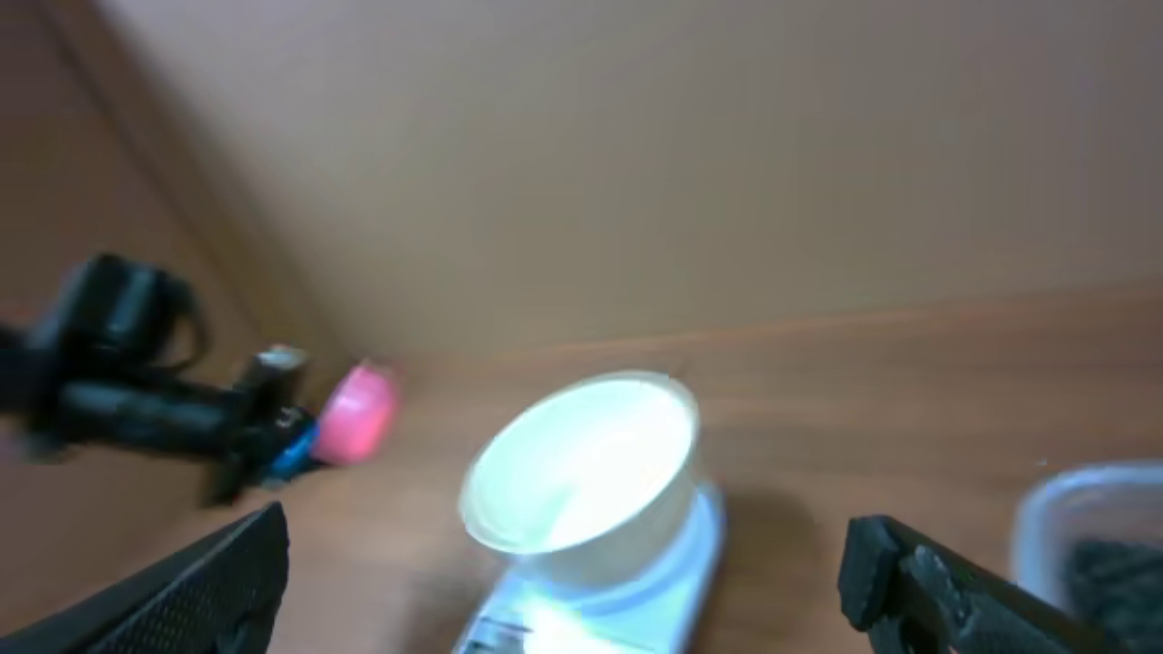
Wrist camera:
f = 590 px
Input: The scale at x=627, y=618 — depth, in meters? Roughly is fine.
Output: 0.37 meters
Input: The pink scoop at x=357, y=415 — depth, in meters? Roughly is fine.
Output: 0.43 meters
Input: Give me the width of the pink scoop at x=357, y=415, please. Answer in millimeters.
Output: 48 millimeters
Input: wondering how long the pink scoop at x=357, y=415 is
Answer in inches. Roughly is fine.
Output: 3 inches
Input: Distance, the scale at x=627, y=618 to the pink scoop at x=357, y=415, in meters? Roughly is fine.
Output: 0.24 meters
